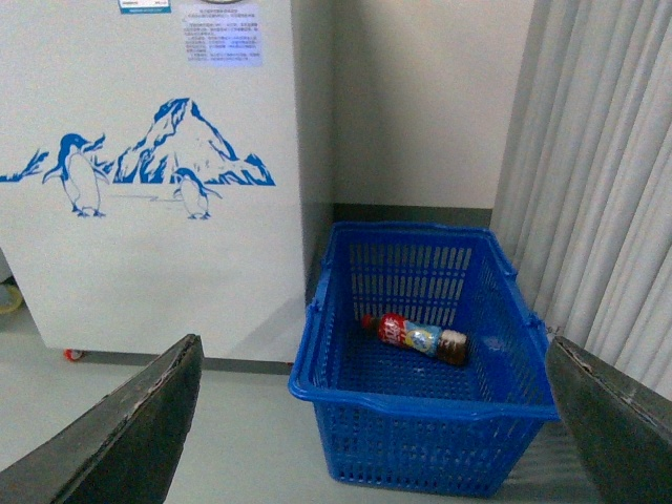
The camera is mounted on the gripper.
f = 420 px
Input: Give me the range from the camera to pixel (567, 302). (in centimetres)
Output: Roughly 70.7 centimetres.
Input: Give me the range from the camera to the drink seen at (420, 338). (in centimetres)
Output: Roughly 84.0 centimetres.
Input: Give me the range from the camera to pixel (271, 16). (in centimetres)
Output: Roughly 51.2 centimetres.
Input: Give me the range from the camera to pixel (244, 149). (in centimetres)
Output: Roughly 58.9 centimetres.
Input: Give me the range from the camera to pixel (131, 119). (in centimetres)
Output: Roughly 57.2 centimetres.
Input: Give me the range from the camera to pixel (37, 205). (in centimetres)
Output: Roughly 64.3 centimetres.
